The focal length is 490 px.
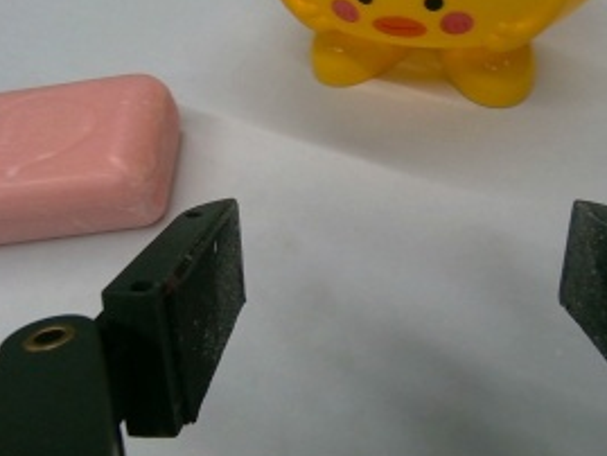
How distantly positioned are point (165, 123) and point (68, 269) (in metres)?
0.058

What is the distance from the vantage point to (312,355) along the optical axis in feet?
0.452

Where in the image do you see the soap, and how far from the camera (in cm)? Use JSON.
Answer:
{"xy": [44, 159], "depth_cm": 16.0}

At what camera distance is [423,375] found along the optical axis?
0.423 feet

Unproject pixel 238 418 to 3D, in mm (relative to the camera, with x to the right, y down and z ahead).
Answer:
(-17, 50, 133)

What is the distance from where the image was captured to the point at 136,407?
0.071 metres

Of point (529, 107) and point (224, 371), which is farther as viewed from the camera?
point (529, 107)

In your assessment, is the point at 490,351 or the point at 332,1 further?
the point at 332,1

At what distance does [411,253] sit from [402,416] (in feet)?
0.156

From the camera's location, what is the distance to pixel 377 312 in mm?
141

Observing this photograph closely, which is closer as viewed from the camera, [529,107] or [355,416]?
[355,416]

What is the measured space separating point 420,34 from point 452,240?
0.065m

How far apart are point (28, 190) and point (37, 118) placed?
2.9 cm

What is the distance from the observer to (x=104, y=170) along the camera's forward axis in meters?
0.155

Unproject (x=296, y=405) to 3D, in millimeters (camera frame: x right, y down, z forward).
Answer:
(-1, 47, 132)

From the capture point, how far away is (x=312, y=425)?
128mm

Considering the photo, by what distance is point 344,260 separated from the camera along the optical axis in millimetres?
152

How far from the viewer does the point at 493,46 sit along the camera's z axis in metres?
0.146
